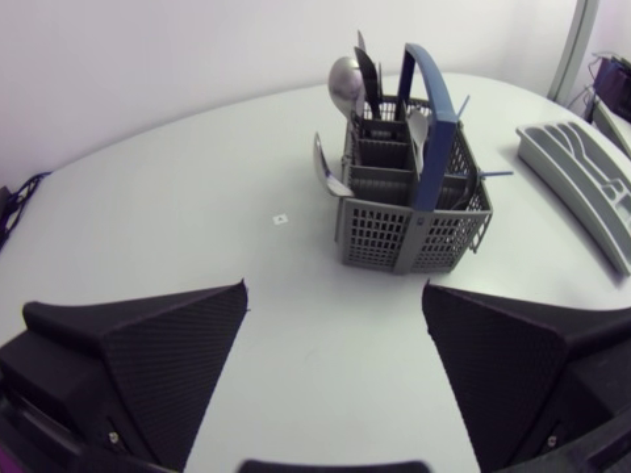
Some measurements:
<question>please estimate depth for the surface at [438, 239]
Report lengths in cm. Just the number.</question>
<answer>29.0</answer>
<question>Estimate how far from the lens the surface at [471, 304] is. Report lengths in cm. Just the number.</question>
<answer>7.5</answer>
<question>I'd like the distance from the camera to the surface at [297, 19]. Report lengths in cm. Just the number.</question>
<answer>52.2</answer>
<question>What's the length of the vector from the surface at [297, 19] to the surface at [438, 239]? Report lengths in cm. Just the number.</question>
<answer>55.5</answer>
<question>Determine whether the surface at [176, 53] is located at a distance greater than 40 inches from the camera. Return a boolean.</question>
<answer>False</answer>
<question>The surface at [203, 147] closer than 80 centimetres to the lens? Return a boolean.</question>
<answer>True</answer>
